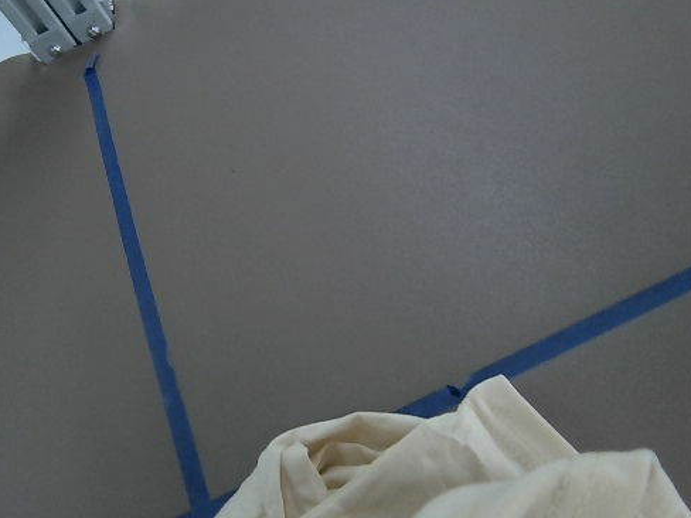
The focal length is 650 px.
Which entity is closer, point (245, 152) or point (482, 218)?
point (482, 218)

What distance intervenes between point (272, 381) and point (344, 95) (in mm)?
188

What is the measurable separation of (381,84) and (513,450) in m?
0.243

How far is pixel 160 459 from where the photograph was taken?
1.043 feet

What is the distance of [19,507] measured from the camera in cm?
32.4

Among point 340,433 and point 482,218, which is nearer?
point 340,433

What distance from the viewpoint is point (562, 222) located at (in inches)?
12.82

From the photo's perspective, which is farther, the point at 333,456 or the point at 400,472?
the point at 333,456

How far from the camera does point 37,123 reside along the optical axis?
47.7 cm

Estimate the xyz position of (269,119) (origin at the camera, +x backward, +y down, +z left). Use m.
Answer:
(-0.417, -0.089, 0.048)

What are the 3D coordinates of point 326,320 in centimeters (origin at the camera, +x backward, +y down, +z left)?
(-33.3, 3.1, 1.0)

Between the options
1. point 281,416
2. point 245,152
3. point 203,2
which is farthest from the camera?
point 203,2

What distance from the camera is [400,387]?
12.00 inches

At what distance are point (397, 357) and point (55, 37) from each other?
1.194 ft

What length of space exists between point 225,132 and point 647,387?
11.21 inches

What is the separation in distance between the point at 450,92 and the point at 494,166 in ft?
0.205

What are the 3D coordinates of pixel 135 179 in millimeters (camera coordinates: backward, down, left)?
(-422, -52, 136)

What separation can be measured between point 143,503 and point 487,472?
0.167 meters

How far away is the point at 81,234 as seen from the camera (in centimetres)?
40.9

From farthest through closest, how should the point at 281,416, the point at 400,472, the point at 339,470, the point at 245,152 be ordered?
the point at 245,152, the point at 281,416, the point at 339,470, the point at 400,472

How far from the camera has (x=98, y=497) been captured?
31.6 centimetres

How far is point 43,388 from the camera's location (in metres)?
0.358

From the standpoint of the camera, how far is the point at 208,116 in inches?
17.08
